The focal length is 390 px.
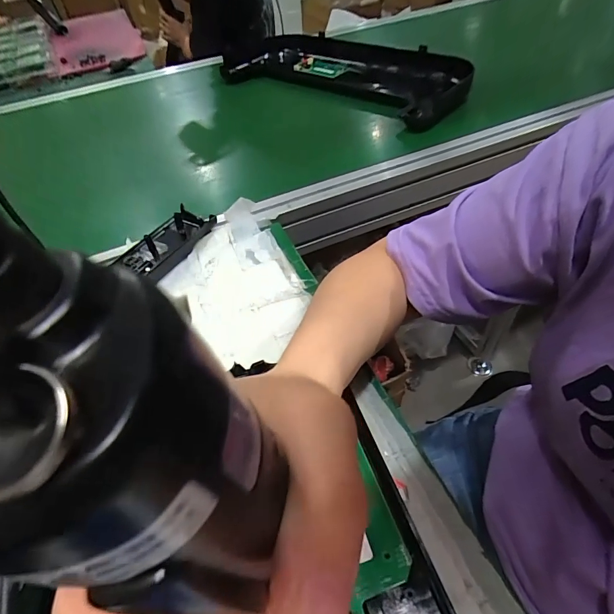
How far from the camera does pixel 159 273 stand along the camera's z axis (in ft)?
1.374

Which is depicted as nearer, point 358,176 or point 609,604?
point 609,604

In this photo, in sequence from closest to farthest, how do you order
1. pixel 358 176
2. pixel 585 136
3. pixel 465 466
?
pixel 585 136
pixel 465 466
pixel 358 176

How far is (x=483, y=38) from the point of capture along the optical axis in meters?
1.052

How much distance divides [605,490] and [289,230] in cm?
41.0

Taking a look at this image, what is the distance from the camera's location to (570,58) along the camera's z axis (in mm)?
1291

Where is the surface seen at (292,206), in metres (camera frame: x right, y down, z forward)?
(-0.018, -0.129, 0.494)

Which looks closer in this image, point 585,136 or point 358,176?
point 585,136

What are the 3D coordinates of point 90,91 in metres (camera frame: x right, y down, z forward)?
(-0.479, -0.478, 0.854)

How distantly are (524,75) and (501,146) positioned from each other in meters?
0.956

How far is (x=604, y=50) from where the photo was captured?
4.340 ft

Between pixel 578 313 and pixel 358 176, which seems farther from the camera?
pixel 358 176

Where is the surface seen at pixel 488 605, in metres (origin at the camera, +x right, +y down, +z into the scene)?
(0.105, 0.172, 0.222)

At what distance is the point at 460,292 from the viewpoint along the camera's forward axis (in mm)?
302

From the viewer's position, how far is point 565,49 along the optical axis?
1.267 meters

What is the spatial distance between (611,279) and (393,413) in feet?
0.555

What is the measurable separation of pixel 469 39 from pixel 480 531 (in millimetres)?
1185

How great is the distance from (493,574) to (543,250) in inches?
7.94

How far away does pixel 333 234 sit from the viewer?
556 mm

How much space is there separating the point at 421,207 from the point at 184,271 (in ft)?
1.196

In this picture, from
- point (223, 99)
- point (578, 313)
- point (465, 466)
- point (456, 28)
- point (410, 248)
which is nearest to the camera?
point (578, 313)

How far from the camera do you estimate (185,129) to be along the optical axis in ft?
2.271

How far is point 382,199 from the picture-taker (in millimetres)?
543
